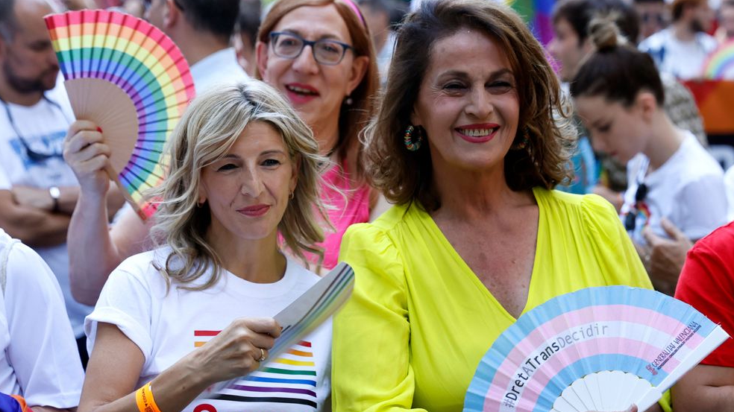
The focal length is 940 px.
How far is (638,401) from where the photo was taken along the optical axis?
2.50 metres

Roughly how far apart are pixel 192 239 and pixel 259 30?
1.62 m

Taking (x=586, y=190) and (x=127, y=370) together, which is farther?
(x=586, y=190)

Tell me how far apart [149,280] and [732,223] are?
172cm

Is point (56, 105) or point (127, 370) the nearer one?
point (127, 370)

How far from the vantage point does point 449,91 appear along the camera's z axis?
9.70ft

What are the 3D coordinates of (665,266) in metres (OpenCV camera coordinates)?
(1.38, 0.28, 4.34)

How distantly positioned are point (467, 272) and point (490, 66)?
64cm

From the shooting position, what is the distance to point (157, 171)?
3.48 meters

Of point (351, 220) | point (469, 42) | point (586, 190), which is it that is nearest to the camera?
point (469, 42)

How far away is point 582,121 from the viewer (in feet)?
15.8

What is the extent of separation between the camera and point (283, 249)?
10.6ft

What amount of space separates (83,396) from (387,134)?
1263 mm

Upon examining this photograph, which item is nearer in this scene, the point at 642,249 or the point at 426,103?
the point at 426,103

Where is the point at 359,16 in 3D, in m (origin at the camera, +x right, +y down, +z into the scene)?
(-0.04, -0.85, 4.22)

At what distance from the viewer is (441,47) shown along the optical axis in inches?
117

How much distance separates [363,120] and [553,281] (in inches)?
57.5

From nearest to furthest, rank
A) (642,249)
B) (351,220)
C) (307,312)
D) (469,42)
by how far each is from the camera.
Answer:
(307,312) → (469,42) → (351,220) → (642,249)

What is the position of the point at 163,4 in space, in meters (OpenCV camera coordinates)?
(-1.00, -1.00, 4.63)

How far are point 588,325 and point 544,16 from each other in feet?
20.2

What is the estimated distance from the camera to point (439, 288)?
2.85m

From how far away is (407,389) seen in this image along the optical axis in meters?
2.69

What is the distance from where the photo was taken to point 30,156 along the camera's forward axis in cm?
441
